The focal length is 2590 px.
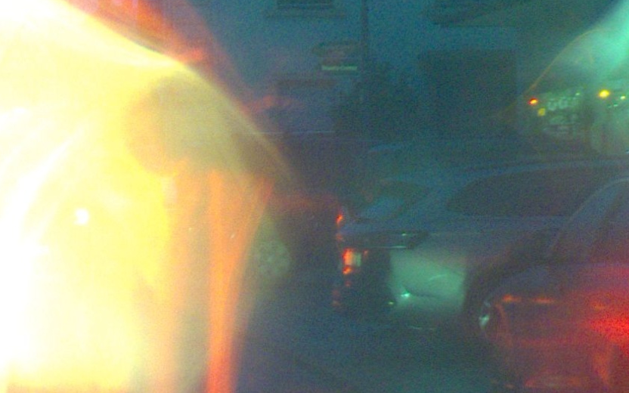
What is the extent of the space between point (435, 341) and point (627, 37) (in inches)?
676

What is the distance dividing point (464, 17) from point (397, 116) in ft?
11.1

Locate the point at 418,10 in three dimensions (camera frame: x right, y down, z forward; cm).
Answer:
(204, -363, 5092)

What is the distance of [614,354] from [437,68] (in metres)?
39.3

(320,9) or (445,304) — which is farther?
(320,9)

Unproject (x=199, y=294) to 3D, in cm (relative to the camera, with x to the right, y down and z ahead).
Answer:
(-142, 120, 3180)

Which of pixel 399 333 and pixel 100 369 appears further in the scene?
pixel 100 369

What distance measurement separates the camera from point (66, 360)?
105ft

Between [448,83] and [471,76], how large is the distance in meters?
0.52

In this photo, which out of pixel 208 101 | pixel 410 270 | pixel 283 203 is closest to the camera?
pixel 410 270

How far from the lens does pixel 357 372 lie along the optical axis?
61.6 feet

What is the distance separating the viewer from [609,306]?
1102 cm

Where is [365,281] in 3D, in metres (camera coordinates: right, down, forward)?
(0.38, 0.63, 19.25)

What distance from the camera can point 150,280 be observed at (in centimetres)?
3202

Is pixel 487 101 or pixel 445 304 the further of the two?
pixel 487 101

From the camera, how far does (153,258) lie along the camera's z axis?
32.1 metres

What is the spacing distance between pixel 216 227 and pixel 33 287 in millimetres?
2547

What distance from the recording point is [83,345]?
31.9 metres

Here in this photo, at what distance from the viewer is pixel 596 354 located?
11722 mm

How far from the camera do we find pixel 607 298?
1097 centimetres

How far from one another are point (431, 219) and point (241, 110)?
3161 cm

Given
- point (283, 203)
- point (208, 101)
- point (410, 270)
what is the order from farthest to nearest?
1. point (208, 101)
2. point (283, 203)
3. point (410, 270)

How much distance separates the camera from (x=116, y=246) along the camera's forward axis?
32.0 m
